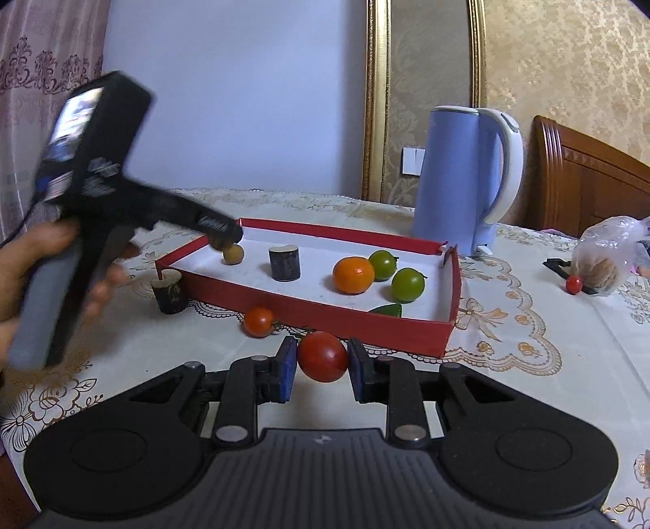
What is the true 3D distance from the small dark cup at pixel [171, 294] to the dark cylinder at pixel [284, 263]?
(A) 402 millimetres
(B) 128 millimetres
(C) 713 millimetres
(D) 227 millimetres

(B)

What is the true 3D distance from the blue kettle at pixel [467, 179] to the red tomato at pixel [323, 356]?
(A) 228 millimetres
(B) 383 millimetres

(B)

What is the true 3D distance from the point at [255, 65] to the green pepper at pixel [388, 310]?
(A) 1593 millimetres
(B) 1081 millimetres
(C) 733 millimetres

(B)

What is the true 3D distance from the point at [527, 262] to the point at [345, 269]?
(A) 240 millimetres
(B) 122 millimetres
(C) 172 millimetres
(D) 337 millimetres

(D)

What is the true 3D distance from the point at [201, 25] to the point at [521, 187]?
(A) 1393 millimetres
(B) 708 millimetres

(A)

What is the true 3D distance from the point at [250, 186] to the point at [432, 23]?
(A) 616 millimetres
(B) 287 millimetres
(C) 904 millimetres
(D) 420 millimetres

(C)

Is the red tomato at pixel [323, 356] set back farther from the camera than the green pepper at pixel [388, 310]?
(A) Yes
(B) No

(B)

